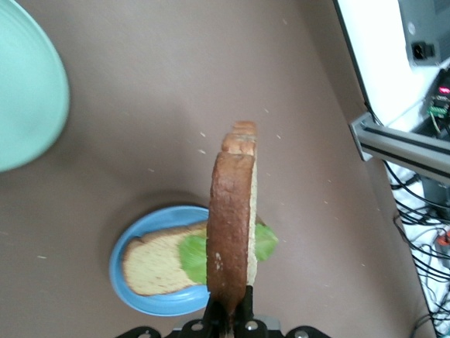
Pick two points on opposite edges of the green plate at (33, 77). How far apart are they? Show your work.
Real span ≈ 14.6 cm
Opposite edges: (34, 21), (34, 158)
Apparent span = 158 - 21 = 137 px
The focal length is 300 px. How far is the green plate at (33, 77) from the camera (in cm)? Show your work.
Depth = focal length · real span / apparent span = 300 · 14.6 / 137 = 32.0 cm
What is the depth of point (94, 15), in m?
0.334
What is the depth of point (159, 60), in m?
0.374
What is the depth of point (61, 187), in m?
0.387
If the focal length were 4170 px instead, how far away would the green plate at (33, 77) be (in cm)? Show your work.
Depth = focal length · real span / apparent span = 4170 · 14.6 / 137 = 444.4 cm
